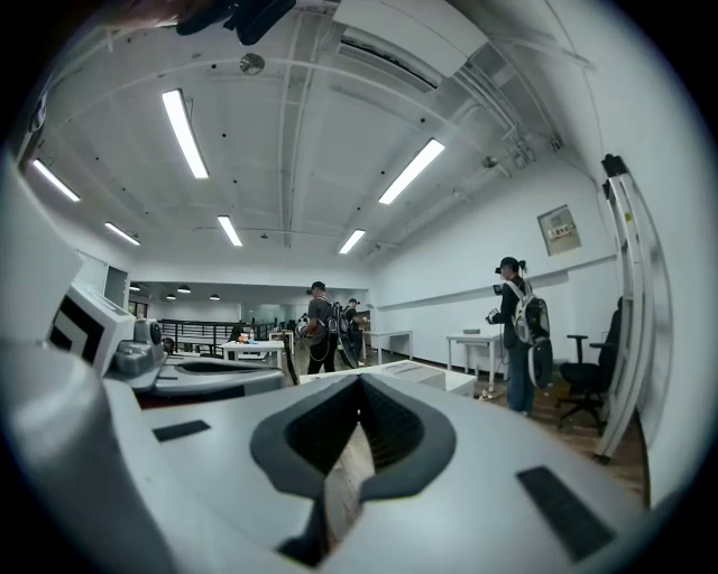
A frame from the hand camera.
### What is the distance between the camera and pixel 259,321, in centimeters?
513.3 cm

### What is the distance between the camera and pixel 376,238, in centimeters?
457.7 cm

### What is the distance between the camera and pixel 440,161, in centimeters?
209.2 cm

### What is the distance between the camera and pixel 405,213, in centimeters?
346.7 cm

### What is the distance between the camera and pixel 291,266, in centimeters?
482.2 cm

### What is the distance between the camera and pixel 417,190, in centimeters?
275.2 cm

